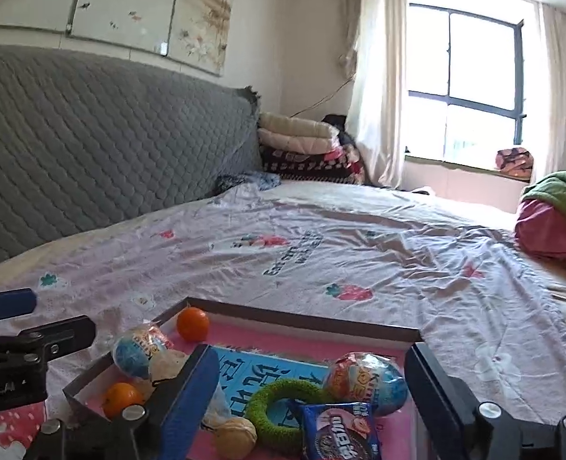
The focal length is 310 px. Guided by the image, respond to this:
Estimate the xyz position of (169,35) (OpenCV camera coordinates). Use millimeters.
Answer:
(-595, -995, 1300)

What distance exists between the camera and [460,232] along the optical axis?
2.634 feet

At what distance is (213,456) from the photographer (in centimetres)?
18.5

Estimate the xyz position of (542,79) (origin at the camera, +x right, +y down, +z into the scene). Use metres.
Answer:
(2.429, -1.590, 2.002)

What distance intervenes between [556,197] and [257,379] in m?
0.944

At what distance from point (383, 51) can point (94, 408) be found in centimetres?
294.2

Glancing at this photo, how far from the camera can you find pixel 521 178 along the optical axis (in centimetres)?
228.0

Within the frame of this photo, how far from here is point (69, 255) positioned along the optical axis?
1.888ft

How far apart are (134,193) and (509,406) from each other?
3.617ft

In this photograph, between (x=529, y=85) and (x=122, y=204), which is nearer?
(x=122, y=204)

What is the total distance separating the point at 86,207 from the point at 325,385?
843 mm

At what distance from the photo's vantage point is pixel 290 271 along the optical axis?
55.6 centimetres

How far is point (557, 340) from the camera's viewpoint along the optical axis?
0.281 meters

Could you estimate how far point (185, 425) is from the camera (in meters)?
0.076

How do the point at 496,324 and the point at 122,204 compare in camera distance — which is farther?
the point at 122,204

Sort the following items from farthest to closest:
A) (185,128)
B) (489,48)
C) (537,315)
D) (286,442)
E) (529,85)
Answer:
(489,48), (529,85), (185,128), (537,315), (286,442)

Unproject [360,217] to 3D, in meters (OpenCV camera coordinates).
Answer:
(0.222, -0.039, 0.893)

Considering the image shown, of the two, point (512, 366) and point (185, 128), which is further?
point (185, 128)

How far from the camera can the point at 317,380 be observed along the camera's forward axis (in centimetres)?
28.0

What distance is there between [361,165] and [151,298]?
2.349m

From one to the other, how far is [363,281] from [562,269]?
1.970 feet

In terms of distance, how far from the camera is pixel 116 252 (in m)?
0.605

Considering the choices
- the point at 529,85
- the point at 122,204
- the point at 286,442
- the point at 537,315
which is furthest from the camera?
the point at 529,85
